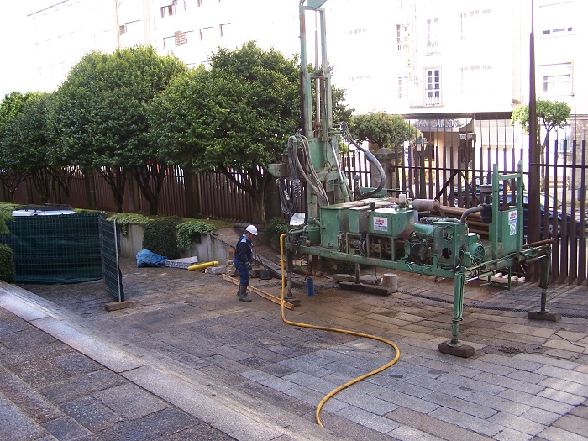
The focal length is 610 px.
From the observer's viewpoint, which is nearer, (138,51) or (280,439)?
(280,439)

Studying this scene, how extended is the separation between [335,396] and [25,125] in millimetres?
22242

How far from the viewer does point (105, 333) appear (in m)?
8.21

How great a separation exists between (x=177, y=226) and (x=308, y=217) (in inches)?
230

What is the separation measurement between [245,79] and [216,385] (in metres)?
9.87

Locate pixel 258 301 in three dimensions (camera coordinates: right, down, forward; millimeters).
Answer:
(-679, 1549, 11516)

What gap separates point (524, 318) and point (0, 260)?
10221mm

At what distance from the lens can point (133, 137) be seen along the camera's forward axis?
19062 mm

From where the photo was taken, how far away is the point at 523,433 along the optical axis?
567 cm

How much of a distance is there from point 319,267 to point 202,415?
6938 mm

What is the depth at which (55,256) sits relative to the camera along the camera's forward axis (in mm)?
13852

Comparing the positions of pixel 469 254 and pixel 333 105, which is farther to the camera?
pixel 333 105

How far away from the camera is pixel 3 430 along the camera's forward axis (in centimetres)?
509

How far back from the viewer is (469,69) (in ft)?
111

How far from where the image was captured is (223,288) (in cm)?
1289

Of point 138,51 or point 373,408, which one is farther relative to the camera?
point 138,51

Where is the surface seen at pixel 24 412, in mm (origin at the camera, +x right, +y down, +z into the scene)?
(-2420, 1729, 5445)

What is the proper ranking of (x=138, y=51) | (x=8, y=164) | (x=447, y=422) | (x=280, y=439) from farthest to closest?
1. (x=8, y=164)
2. (x=138, y=51)
3. (x=447, y=422)
4. (x=280, y=439)

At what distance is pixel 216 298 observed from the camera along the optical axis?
11961 millimetres

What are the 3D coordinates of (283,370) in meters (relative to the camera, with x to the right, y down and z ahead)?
(-0.13, 1.90, 7.69)

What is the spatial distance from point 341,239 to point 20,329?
16.7 ft

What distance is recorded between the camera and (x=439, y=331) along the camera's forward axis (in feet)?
29.6

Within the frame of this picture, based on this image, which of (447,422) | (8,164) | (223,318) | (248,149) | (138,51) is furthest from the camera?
(8,164)
